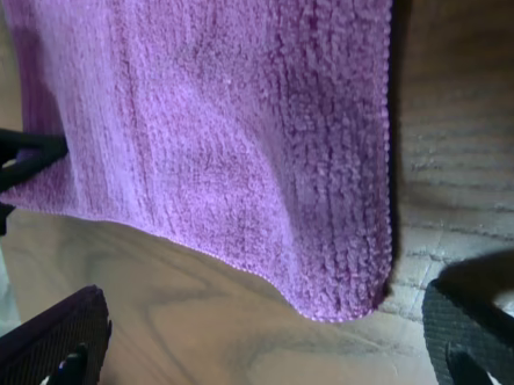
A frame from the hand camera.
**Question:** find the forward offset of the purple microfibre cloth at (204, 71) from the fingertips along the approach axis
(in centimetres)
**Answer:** 6.4 cm.

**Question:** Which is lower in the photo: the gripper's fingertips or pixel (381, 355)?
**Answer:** Pixel (381, 355).

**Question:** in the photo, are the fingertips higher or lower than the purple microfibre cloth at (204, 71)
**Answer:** Lower.

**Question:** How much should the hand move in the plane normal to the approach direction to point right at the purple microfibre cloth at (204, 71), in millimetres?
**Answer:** Left by 19 mm; up by 49 mm.

